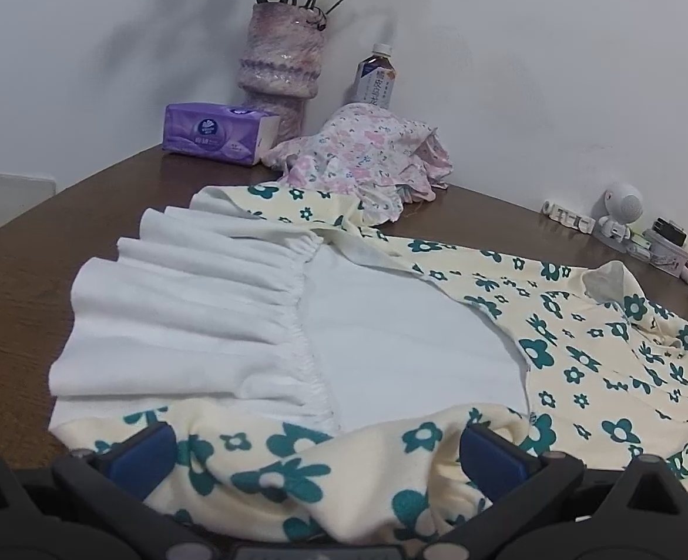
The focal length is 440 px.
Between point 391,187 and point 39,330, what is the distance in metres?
0.407

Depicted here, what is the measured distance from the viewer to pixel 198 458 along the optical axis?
140 millimetres

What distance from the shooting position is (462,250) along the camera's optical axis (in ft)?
1.322

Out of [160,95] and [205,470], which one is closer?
[205,470]

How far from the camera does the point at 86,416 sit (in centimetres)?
14.9

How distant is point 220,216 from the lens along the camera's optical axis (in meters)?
0.324

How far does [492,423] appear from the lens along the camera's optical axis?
17.3 centimetres

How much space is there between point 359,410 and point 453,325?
121 mm

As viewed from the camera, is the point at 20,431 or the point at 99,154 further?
the point at 99,154

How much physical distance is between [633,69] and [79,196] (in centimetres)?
95.7

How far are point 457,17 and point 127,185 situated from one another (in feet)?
2.038

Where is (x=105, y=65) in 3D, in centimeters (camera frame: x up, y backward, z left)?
(44.6, -70.9, 46.5)

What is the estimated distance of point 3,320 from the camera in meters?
0.191

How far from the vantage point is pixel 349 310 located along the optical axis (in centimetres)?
28.0

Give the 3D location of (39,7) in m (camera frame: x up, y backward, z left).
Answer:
(0.617, -0.637, 0.635)

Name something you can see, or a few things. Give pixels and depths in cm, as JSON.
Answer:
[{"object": "vase", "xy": [283, 56], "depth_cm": 59.8}]

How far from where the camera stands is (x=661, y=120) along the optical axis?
27.54 inches

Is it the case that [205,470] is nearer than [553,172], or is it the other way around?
[205,470]
